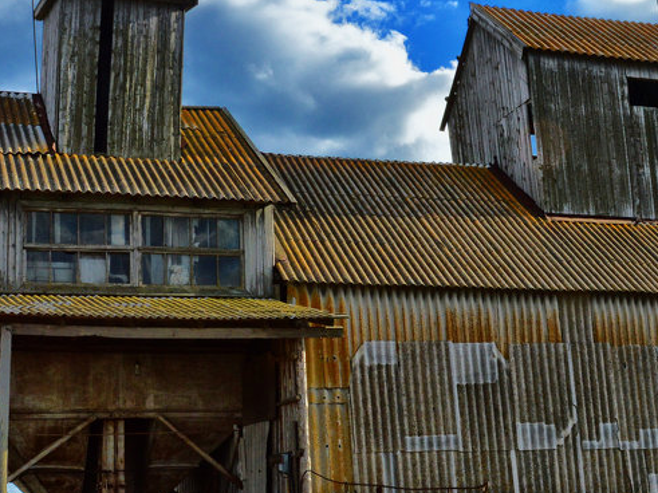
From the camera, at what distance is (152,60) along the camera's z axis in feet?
75.3

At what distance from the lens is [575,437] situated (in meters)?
23.3

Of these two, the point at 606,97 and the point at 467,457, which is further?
the point at 606,97

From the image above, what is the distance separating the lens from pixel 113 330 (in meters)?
17.8

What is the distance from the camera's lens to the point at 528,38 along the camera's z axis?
2799 centimetres

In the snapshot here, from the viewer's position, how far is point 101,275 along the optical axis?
20504 millimetres

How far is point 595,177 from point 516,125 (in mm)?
2394

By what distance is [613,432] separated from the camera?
77.6 feet

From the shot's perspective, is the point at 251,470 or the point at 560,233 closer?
the point at 251,470

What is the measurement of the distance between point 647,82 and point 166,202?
14354mm

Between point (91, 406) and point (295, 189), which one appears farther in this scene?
point (295, 189)

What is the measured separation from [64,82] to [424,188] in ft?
29.9

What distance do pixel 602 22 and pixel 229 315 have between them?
1720cm

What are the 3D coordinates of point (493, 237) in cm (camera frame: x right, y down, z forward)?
(373, -20, 2512)

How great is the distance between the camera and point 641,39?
98.6 feet

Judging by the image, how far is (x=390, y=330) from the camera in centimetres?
2204

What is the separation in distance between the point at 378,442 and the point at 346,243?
14.2 ft

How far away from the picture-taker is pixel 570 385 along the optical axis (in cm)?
2345

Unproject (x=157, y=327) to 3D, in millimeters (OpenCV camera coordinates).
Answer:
(-2862, 1350, 18218)

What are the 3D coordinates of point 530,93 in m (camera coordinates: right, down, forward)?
(4.98, -3.81, 27.52)

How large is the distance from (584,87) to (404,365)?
10020 millimetres
